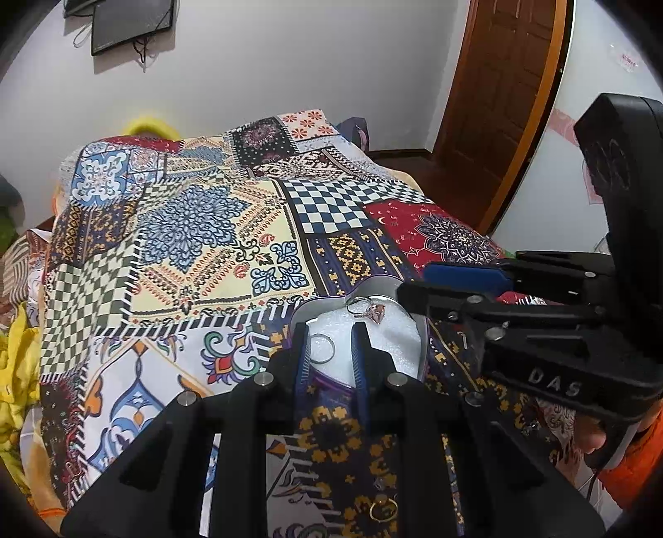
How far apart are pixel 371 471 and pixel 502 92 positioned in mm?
1969

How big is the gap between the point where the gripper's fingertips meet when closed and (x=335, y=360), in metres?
0.042

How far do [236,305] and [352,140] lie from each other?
1.298m

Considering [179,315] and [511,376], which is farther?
[179,315]

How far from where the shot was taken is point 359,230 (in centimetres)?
27.8

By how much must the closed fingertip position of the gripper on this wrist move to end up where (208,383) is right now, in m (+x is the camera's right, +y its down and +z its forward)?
(-0.085, 0.046, 0.017)

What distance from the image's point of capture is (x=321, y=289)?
0.731 feet

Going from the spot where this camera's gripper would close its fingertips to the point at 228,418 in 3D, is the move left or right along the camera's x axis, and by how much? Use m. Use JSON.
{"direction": "left", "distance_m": 0.029}

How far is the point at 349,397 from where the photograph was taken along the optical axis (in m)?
0.155

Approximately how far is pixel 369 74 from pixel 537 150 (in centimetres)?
106.5

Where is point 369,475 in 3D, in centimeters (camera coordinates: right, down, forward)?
(2.4, 13.4, 12.1)

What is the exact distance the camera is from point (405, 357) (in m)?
0.157

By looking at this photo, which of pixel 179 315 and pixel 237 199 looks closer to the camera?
pixel 179 315

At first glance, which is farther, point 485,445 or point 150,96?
point 150,96

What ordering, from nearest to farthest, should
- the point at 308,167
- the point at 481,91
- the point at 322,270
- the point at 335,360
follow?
the point at 335,360 → the point at 322,270 → the point at 308,167 → the point at 481,91

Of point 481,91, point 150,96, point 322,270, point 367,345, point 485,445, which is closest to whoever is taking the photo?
point 485,445

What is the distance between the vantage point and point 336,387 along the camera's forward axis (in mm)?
147

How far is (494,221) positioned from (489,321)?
48.28 inches

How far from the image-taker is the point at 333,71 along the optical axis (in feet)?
3.701

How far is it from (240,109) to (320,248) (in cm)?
121.9

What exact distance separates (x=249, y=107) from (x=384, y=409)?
1.408 metres

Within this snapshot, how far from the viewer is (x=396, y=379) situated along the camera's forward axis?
7.8cm

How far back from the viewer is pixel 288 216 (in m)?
0.264

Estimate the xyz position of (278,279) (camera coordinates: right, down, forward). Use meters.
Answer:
(-0.048, 0.011, 0.220)

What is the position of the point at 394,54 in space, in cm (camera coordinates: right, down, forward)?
(39.6, -135.5, 116.6)

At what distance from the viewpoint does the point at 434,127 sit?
1.776m

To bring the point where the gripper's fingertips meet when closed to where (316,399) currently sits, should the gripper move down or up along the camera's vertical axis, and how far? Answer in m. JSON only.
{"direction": "down", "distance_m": 0.057}
